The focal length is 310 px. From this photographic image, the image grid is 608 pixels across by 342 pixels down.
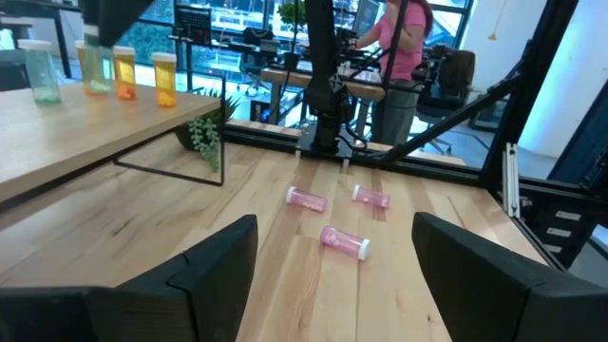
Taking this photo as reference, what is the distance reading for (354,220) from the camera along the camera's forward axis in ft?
1.561

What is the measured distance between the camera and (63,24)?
11.204ft

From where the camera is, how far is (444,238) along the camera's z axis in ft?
0.282

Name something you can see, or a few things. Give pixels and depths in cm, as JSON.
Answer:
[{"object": "pale green bottle", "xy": [38, 72], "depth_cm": 31.8}]

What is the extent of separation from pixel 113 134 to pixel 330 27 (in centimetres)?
42.1

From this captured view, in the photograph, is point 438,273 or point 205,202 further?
point 205,202

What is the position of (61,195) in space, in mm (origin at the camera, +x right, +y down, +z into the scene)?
(-349, 30, 431)

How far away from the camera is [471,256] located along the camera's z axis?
2.92 inches

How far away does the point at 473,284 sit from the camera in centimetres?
7.4

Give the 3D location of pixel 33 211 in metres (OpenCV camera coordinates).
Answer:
(-0.351, 0.048, 0.391)

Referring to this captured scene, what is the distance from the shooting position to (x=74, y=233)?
365 millimetres

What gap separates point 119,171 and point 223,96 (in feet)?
0.754

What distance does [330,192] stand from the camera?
1.810 ft

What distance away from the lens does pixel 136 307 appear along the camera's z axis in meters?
0.044

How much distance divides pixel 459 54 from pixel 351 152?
9.882ft

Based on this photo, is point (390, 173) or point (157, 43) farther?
point (157, 43)

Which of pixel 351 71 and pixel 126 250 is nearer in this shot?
pixel 126 250

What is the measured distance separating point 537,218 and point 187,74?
443.6 cm
